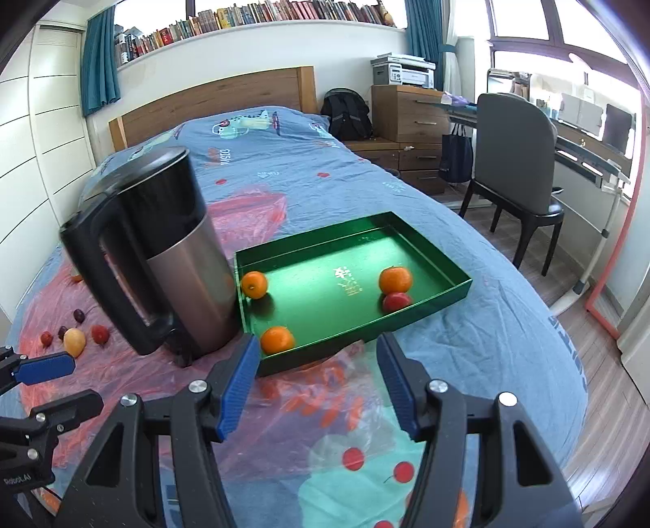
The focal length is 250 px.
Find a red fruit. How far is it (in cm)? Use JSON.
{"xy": [393, 301], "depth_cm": 28.5}
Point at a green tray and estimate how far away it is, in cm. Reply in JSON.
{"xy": [323, 294], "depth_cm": 34.6}
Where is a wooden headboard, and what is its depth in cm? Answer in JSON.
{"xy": [289, 87], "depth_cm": 136.3}
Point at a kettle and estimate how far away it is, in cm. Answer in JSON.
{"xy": [145, 213], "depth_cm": 17.4}
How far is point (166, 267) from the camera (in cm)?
21.1
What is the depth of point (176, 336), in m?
0.252
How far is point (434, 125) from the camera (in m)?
1.413
